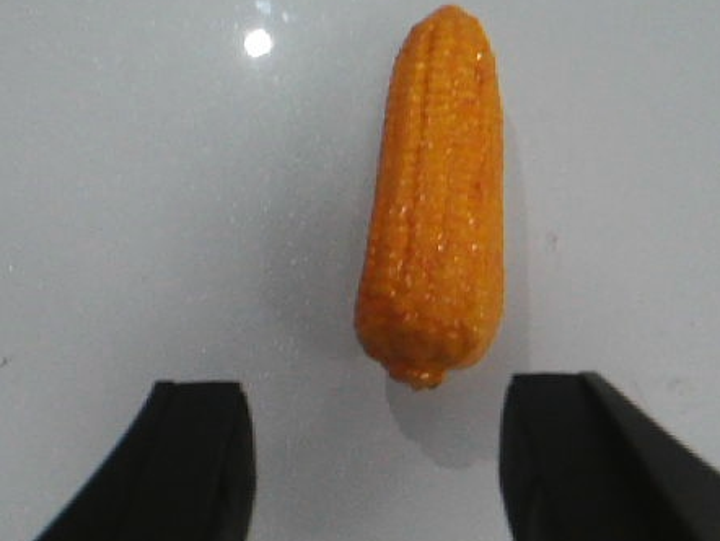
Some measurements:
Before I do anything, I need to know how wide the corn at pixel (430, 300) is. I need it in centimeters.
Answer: roughly 4.1 centimeters
